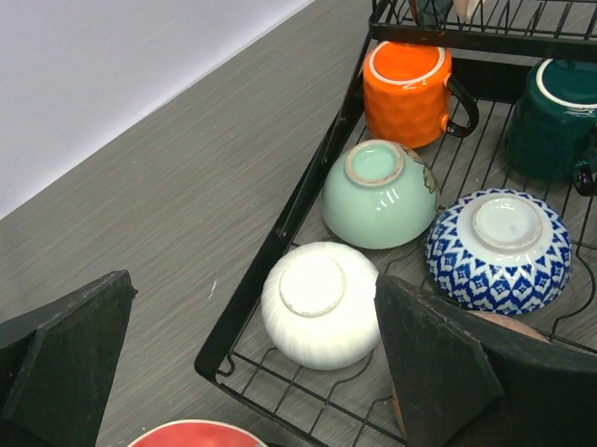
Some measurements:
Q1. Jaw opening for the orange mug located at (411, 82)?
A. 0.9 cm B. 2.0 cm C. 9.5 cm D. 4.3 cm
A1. C

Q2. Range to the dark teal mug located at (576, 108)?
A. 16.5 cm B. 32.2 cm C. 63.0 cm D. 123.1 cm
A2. B

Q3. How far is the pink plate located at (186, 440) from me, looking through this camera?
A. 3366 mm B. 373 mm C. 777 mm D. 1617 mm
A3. B

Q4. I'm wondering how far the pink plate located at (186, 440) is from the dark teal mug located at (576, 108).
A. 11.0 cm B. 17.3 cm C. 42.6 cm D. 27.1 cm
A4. C

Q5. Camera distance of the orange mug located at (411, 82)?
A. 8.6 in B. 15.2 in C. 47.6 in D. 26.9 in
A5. B

